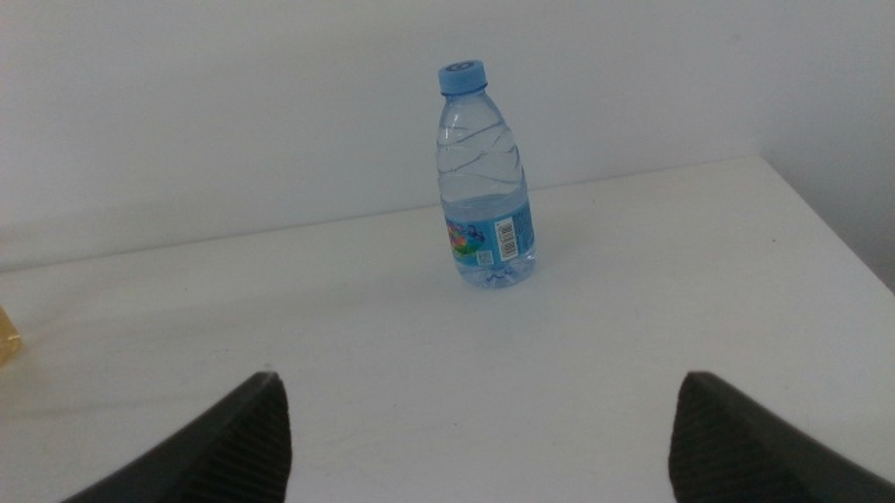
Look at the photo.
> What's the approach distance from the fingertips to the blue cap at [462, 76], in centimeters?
34.3
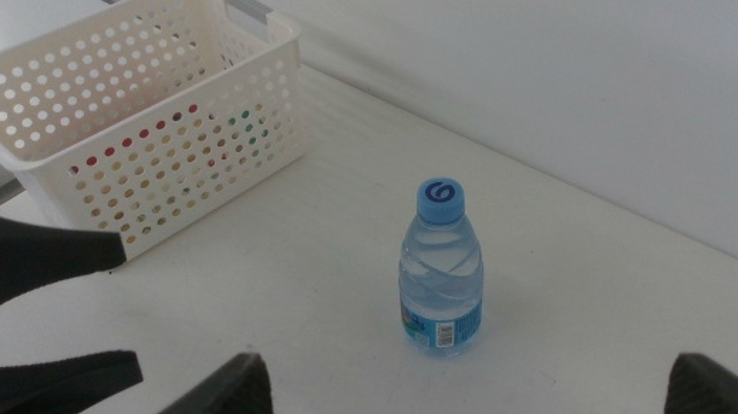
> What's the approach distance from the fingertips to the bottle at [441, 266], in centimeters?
30.5
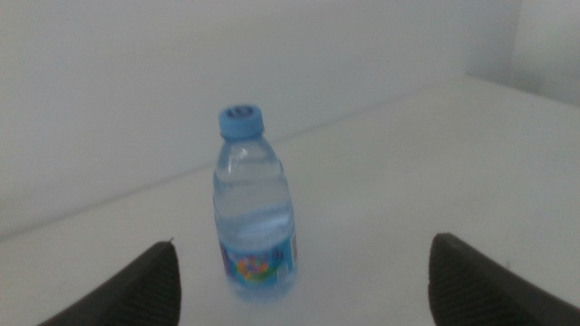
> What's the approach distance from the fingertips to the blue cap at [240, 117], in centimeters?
18.3
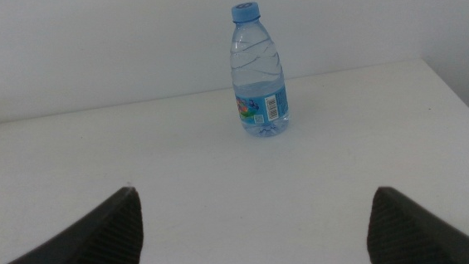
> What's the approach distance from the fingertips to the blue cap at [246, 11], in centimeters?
34.2
